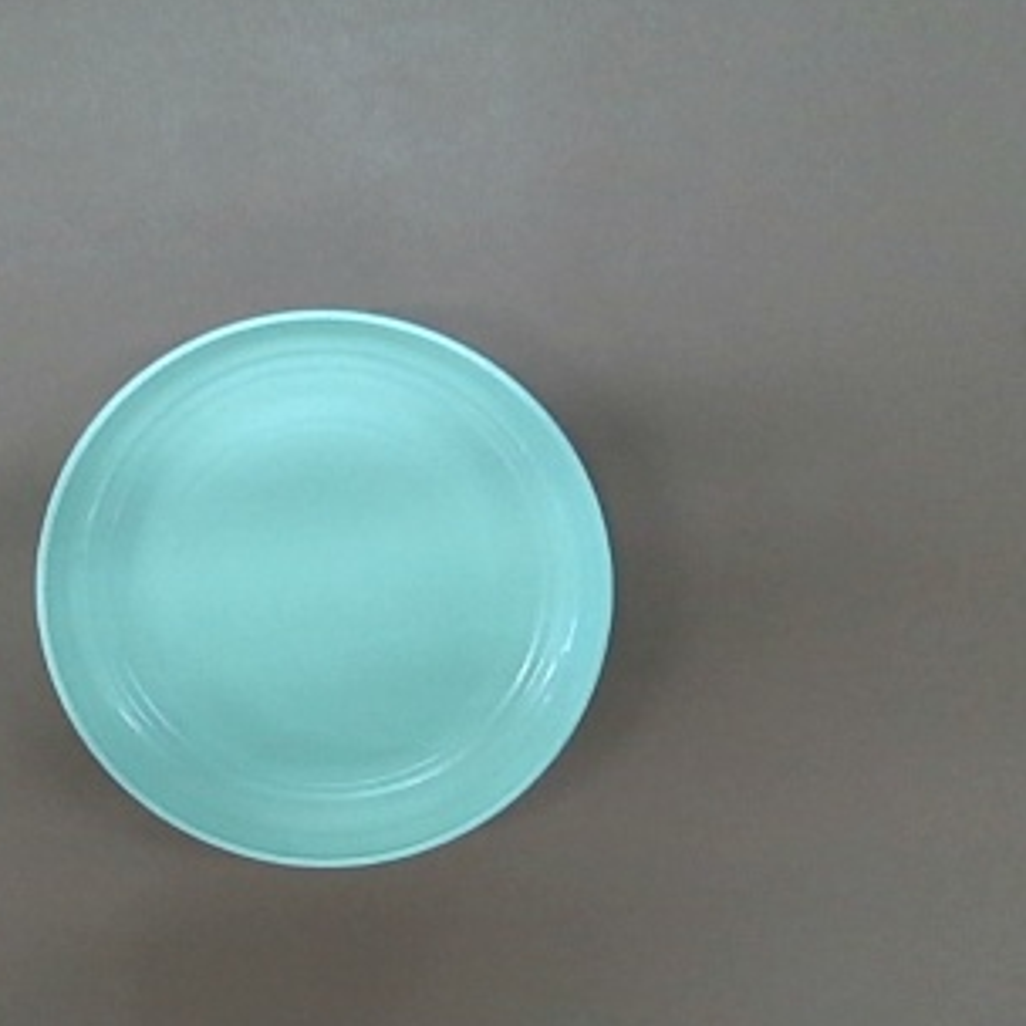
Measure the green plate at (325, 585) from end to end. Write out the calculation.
Real span: about 19.5 cm
Opposite edges: (38, 588), (609, 588)
Apparent span = 609 - 38 = 571 px
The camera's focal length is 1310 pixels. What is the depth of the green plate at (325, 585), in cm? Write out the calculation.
Depth = focal length * real span / apparent span = 1310 * 19.5 / 571 = 44.7 cm
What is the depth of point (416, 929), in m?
0.51
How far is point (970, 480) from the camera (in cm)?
46.2
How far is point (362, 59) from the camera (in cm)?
42.1
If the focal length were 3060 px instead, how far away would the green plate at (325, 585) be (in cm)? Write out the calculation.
Depth = focal length * real span / apparent span = 3060 * 19.5 / 571 = 104.5 cm
